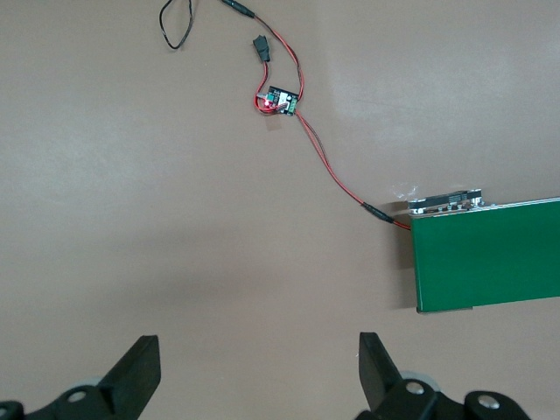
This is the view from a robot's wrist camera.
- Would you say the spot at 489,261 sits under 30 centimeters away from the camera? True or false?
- false
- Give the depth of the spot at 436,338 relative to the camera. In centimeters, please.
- From where the picture was taken, the spot at 436,338 is about 59.9 centimeters away.
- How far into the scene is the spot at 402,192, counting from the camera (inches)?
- From where the picture was taken, the spot at 402,192 is about 22.2 inches away.
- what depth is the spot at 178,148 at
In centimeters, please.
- Along the camera's viewing axis, the spot at 178,148 is 56.6 centimeters out.
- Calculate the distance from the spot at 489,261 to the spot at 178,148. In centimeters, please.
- distance from the spot at 489,261 to the spot at 178,148 is roughly 52.1 centimeters
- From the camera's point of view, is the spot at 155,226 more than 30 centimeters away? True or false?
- true
